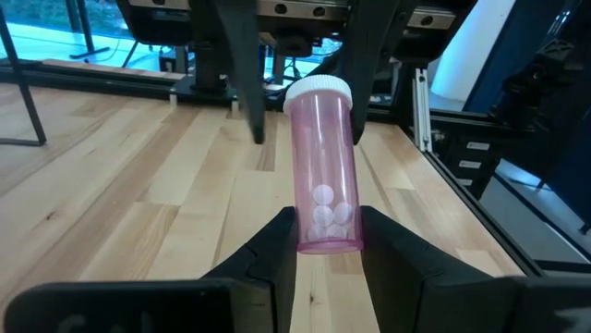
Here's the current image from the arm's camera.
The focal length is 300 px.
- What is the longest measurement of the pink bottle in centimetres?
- Approximately 6.3 cm.
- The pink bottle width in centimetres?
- Approximately 2.0 cm.
